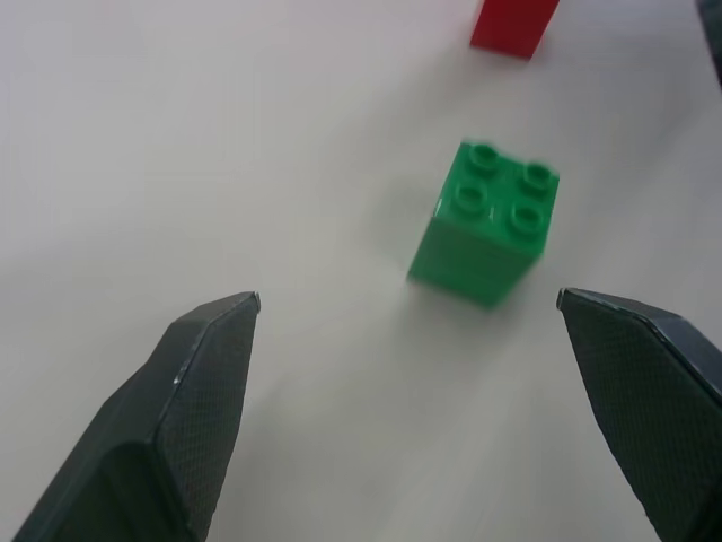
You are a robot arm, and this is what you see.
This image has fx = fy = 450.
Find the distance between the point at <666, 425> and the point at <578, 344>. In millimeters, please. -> Looks like 28 millimeters.
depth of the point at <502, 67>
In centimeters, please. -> 20.1 centimeters from the camera.
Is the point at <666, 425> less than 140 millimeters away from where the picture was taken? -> Yes.
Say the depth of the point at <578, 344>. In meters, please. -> Close to 0.093 meters.
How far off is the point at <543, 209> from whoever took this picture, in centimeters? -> Depth: 12.3 centimeters.
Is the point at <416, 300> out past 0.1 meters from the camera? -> Yes.
